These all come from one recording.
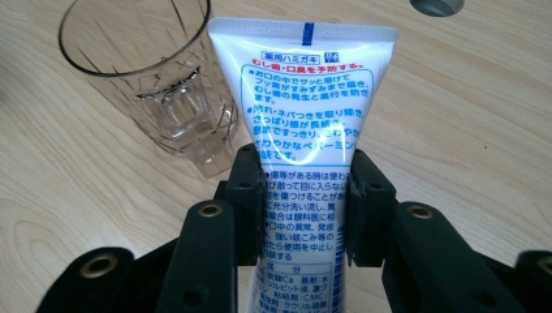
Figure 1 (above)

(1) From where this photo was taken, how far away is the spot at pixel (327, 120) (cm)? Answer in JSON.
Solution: {"estimate_cm": 8.4}
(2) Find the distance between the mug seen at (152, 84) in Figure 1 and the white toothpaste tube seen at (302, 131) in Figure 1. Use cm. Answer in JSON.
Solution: {"estimate_cm": 8.2}
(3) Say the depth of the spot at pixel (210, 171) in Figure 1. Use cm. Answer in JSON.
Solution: {"estimate_cm": 21.1}
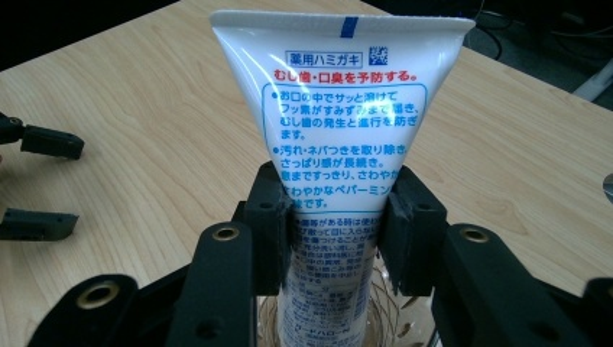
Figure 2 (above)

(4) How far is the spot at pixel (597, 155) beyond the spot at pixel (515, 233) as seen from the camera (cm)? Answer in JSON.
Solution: {"estimate_cm": 3.9}
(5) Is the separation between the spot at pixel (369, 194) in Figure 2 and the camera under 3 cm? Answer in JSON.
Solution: {"estimate": false}
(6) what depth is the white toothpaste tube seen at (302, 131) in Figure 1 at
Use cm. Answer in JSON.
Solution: {"estimate_cm": 8.4}
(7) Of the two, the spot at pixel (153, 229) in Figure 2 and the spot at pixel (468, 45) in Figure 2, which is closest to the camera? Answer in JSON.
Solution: {"estimate": "spot at pixel (153, 229) in Figure 2"}
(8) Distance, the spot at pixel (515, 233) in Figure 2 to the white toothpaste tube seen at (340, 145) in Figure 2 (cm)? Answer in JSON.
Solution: {"estimate_cm": 20.6}
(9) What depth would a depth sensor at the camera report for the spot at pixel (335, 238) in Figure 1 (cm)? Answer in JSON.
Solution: {"estimate_cm": 8.7}
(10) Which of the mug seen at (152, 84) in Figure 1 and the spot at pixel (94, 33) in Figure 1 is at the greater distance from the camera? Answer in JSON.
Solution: {"estimate": "spot at pixel (94, 33) in Figure 1"}
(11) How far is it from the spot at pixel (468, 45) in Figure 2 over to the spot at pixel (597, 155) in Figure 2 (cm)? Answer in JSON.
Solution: {"estimate_cm": 141.3}
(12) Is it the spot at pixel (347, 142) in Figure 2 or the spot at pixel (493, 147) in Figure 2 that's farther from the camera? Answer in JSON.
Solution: {"estimate": "spot at pixel (493, 147) in Figure 2"}
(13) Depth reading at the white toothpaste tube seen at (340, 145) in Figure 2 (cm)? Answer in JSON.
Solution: {"estimate_cm": 7.8}
